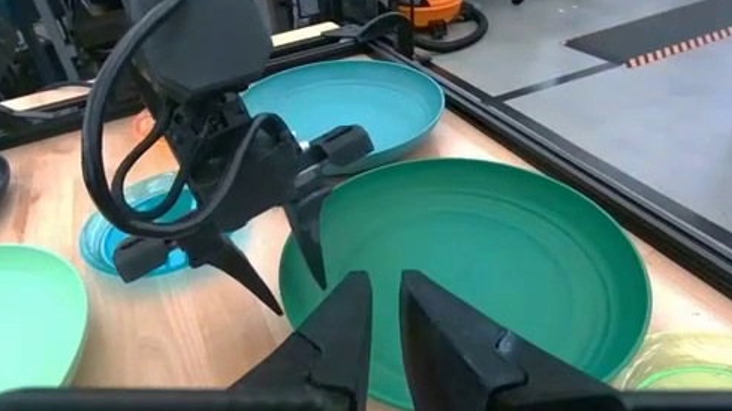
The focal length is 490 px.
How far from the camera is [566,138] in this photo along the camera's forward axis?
194.1 centimetres

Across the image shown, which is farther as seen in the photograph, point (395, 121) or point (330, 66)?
point (330, 66)

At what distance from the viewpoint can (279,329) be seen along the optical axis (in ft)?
1.129

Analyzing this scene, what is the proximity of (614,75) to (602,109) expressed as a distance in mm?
349

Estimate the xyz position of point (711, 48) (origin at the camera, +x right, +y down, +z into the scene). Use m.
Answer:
(1.688, -0.770, 2.466)

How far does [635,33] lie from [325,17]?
166.7 centimetres

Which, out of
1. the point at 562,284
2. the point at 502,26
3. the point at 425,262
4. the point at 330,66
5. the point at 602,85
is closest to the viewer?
the point at 562,284

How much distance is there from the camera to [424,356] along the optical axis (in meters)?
0.086

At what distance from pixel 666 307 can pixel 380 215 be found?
0.707 feet

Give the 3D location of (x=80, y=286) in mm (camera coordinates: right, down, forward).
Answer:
(-211, 60, 342)

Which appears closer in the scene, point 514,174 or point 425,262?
point 425,262

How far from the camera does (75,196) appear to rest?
0.494 m

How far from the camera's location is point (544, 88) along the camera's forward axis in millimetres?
2268

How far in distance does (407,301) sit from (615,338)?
25.2cm

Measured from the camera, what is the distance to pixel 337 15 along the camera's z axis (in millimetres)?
2586

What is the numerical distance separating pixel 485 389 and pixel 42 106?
75.0 centimetres

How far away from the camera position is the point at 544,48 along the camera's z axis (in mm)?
2618

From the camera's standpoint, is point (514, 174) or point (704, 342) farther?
point (514, 174)

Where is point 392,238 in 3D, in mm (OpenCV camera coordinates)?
(22, 27, 405)

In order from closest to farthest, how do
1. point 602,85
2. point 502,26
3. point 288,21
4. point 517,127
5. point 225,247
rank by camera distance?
1. point 225,247
2. point 517,127
3. point 602,85
4. point 288,21
5. point 502,26

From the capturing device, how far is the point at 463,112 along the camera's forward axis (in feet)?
1.858

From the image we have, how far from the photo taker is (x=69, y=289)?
0.352 metres

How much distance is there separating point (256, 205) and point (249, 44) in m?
0.086
